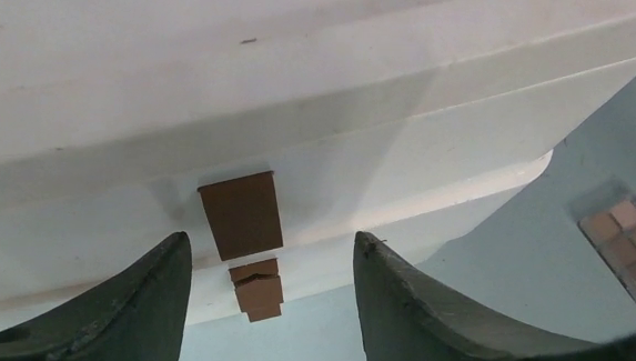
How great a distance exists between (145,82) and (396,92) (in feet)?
0.193

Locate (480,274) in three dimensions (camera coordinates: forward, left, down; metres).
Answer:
(0.339, -0.111, 0.065)

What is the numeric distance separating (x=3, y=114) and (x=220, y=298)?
0.555 feet

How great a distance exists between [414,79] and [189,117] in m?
0.053

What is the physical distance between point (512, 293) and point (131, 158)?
29.9 cm

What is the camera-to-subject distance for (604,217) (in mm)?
361

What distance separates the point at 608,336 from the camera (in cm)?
33.0

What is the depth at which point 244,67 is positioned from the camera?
0.354 feet

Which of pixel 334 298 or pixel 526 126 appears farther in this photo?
pixel 334 298

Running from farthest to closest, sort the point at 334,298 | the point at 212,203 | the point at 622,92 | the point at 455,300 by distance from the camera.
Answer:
the point at 622,92 > the point at 334,298 > the point at 212,203 > the point at 455,300

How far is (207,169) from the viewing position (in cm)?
12.4

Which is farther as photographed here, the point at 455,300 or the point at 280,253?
the point at 280,253

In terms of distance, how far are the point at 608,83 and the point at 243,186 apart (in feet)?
0.365

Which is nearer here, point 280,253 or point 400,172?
point 400,172

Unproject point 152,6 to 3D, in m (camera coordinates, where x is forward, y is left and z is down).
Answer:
(0.113, 0.041, -0.043)

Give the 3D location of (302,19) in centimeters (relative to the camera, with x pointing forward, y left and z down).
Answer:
(11.5, 0.4, -3.9)

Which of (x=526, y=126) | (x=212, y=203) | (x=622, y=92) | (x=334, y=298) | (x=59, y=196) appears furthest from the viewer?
(x=622, y=92)

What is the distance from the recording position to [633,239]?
356 mm

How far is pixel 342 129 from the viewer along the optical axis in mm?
125

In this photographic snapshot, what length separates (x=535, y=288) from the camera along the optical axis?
0.339 meters

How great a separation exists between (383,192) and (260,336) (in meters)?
0.180

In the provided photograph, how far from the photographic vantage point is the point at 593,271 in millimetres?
347

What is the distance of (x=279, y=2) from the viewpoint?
0.117 metres
